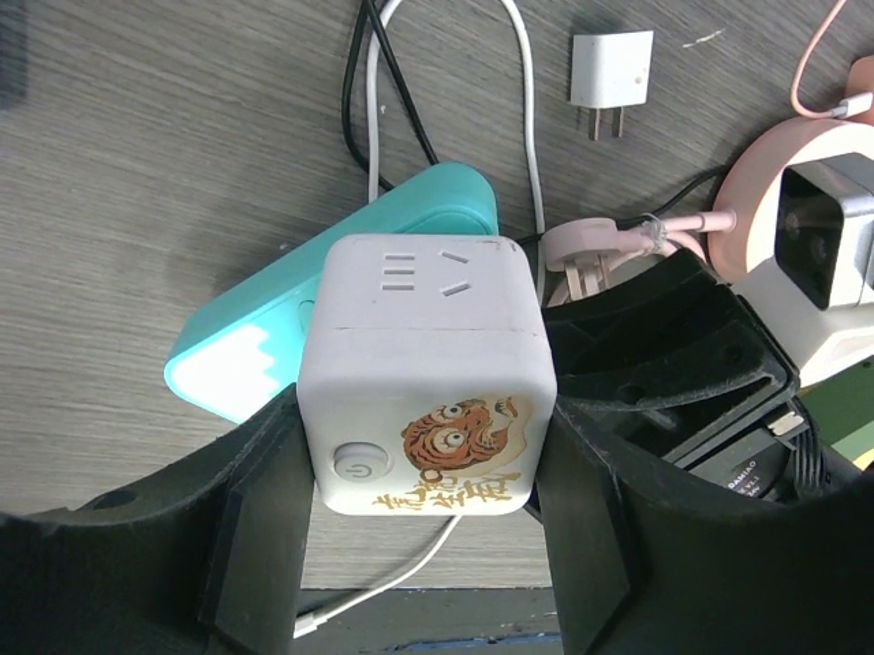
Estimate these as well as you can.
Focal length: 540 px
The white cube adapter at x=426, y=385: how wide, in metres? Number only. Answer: 0.053
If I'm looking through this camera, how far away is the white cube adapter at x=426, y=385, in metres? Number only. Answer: 0.110
